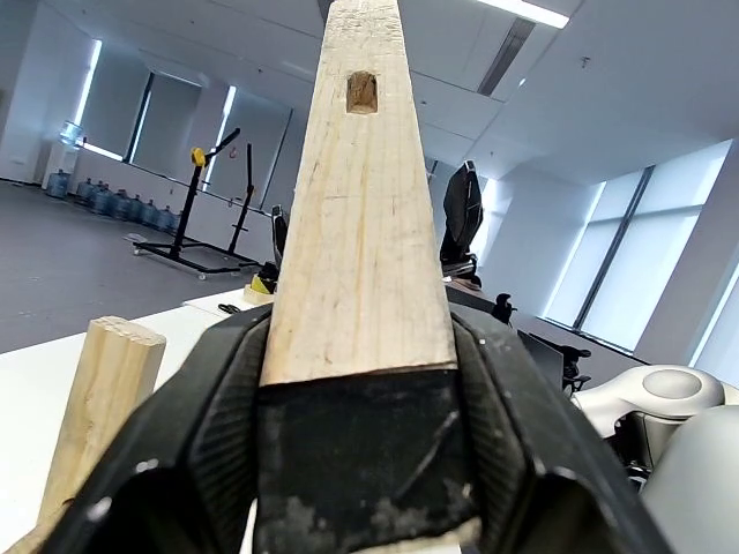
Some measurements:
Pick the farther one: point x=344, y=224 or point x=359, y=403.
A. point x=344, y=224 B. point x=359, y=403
A.

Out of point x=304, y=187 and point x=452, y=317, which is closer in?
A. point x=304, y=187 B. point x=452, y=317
B.

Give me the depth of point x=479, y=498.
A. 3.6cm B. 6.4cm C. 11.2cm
B.

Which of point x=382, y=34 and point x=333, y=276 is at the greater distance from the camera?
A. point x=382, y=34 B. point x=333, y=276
A.

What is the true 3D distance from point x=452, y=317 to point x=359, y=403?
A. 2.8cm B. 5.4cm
A.

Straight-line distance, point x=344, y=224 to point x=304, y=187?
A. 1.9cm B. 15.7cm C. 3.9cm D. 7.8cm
A.

